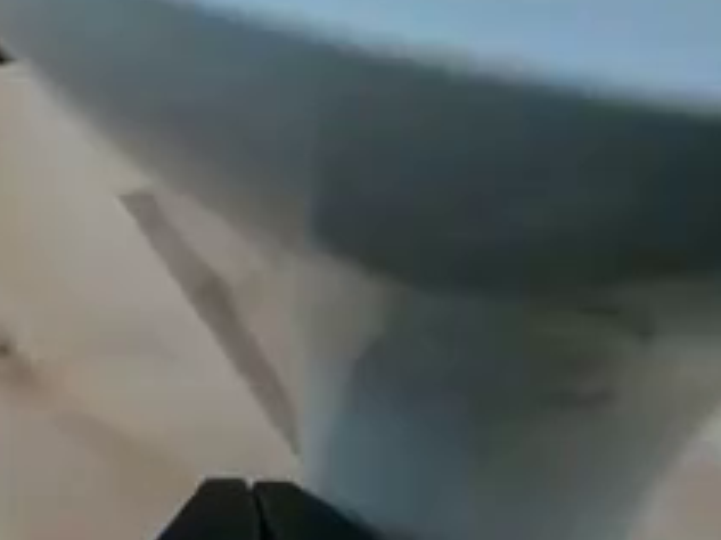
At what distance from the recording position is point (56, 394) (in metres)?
0.250

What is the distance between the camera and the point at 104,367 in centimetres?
26.0

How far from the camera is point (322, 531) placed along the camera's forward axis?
3.62 inches

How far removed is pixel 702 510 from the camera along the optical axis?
0.812 feet

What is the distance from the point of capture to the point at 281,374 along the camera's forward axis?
0.871 feet

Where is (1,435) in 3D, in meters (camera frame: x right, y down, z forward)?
(-0.080, 0.037, 0.237)

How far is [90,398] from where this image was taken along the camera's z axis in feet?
0.821

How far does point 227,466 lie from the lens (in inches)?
9.42

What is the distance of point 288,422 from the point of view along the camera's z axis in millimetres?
253

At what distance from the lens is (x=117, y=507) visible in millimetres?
226
